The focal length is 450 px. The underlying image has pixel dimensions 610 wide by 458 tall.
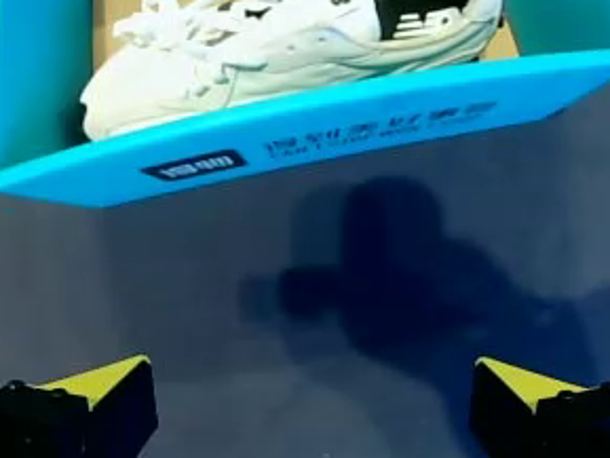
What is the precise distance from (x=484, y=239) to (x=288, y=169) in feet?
0.516

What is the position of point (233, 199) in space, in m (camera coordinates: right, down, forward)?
(-0.053, -0.022, 0.326)

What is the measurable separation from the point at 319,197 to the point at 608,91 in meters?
0.277

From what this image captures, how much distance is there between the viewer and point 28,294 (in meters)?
0.332

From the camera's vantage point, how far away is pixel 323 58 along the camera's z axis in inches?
8.66

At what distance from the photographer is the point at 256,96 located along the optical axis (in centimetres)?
24.2

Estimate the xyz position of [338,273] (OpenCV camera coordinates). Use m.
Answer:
(0.025, 0.032, 0.322)

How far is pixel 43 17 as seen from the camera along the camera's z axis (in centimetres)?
25.0

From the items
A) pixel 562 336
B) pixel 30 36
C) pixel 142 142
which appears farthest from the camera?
pixel 562 336

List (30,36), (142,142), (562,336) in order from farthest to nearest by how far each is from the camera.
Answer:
1. (562,336)
2. (30,36)
3. (142,142)

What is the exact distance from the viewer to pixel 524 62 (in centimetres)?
18.3

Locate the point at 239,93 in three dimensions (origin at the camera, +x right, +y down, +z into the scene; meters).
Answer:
(-0.037, -0.076, 0.243)

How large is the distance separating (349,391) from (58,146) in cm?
27.4

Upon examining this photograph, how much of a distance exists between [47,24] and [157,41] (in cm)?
10.4

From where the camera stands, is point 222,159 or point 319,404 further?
point 319,404

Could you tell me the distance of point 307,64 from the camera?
22.4 cm

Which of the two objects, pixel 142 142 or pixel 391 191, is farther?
pixel 391 191

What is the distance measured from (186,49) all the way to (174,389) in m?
0.250

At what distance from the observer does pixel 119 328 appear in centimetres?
32.8

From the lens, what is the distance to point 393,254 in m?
0.321

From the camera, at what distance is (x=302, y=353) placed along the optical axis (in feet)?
1.058

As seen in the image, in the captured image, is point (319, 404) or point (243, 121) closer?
point (243, 121)

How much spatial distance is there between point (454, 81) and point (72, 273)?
31.5 centimetres
